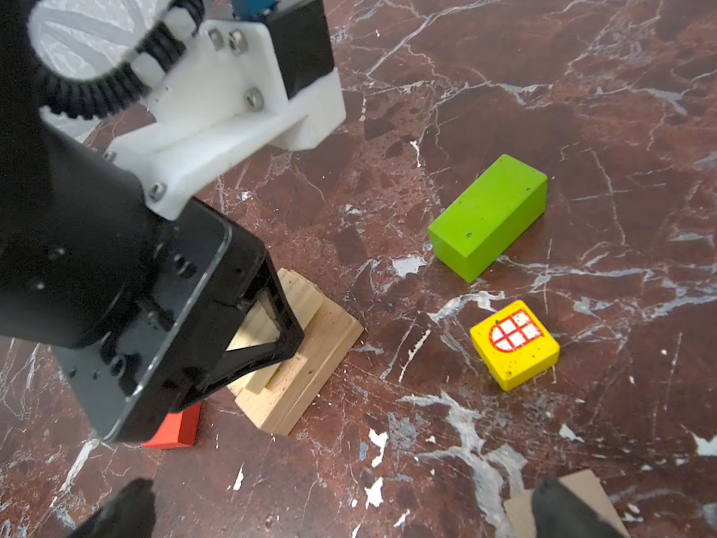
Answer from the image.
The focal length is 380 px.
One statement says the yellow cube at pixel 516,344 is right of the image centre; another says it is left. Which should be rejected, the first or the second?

the second

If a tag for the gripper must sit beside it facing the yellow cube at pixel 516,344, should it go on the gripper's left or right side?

right

